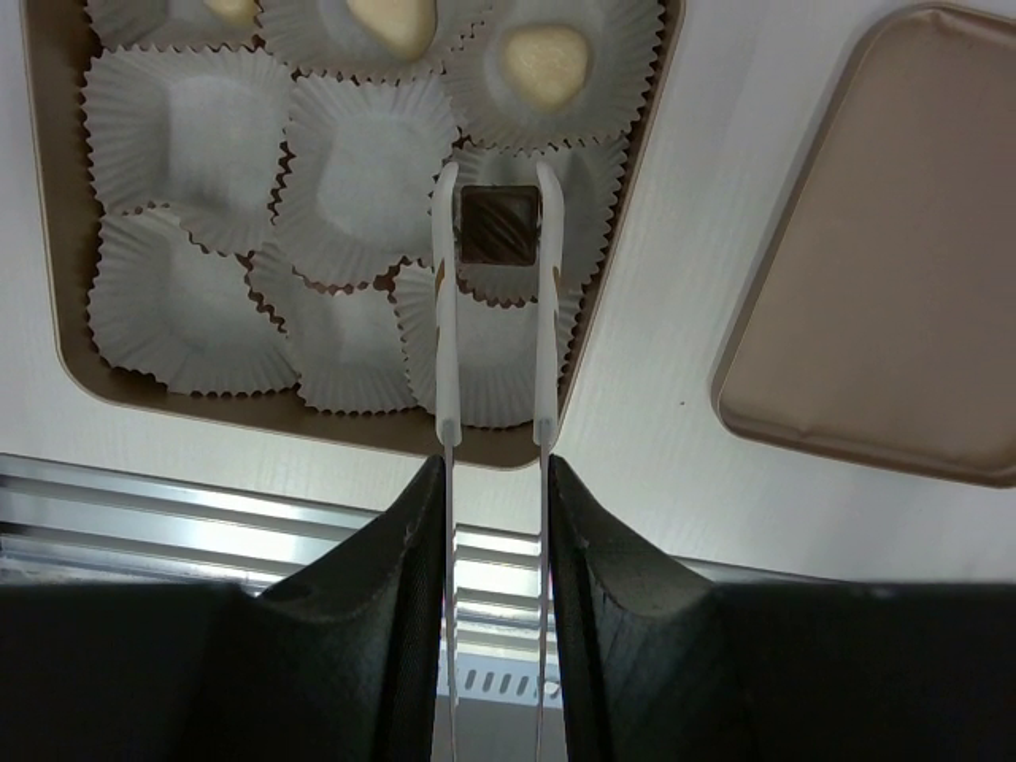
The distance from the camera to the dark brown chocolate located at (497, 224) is 19.1 cm.
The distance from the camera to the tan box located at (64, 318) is 21.6 cm.
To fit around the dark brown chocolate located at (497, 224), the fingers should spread 2.5 cm.
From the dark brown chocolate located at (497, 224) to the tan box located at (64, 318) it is 15.7 cm.
